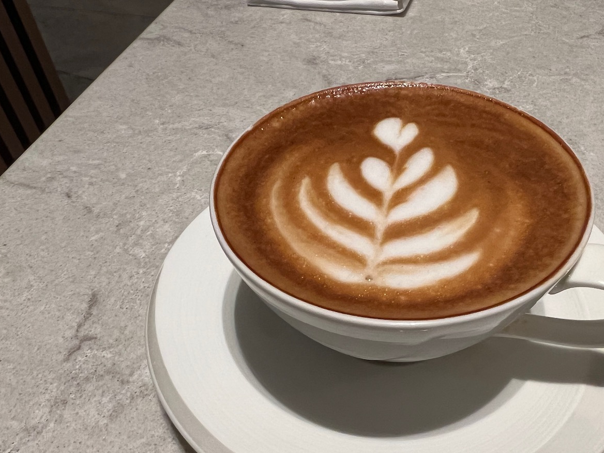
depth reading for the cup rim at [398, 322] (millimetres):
223
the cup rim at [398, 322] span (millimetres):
102
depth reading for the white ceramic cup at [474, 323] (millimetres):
227
